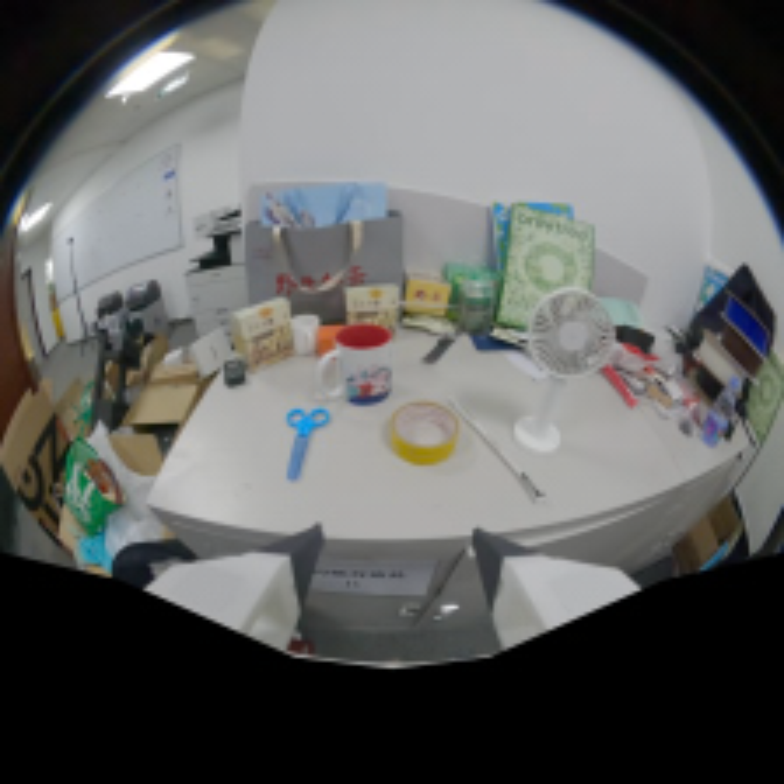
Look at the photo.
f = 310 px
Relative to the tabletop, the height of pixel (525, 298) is 9.0 centimetres.
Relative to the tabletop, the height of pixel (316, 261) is 16.1 centimetres.
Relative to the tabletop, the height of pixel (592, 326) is 17.9 centimetres.
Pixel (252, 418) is 0.0 centimetres above the tabletop.
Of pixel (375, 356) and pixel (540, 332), pixel (375, 356) is lower.
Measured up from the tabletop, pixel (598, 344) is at 16.0 centimetres.
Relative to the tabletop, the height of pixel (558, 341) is 15.0 centimetres.
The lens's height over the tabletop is 28.7 centimetres.
